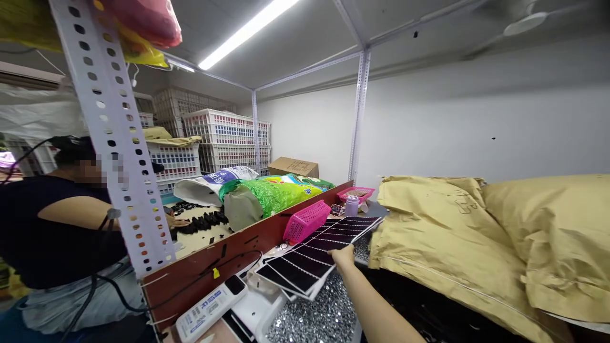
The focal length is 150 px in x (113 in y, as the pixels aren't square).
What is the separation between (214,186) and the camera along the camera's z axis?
112.6 centimetres

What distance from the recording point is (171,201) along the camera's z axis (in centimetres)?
116.0

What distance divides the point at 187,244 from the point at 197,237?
0.065 meters

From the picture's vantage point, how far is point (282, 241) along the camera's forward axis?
0.628m

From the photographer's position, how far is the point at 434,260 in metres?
0.371

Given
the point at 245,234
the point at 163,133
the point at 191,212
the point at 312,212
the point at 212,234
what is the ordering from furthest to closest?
the point at 163,133 > the point at 191,212 > the point at 212,234 > the point at 312,212 > the point at 245,234

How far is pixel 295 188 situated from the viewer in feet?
2.447

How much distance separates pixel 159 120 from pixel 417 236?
2845 millimetres

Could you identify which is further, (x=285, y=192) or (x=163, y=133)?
(x=163, y=133)

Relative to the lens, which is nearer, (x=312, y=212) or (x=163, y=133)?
(x=312, y=212)

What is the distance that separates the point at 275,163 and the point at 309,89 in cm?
146.7

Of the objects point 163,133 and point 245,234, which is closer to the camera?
point 245,234

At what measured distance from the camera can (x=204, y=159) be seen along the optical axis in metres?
1.651

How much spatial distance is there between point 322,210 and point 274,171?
1.099m

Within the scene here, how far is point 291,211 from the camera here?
632 mm

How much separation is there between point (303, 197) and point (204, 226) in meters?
0.570

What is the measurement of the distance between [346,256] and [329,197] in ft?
1.786

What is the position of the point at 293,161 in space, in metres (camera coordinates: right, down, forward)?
(-0.086, -0.157, 1.708)

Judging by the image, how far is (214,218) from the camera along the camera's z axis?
895 millimetres

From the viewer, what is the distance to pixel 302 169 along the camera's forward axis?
1601 mm

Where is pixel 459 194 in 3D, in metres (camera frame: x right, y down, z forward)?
(0.679, 0.126, 0.643)

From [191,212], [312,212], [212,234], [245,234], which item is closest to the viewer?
[245,234]

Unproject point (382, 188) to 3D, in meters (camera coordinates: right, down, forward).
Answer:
(0.475, 0.129, 0.879)
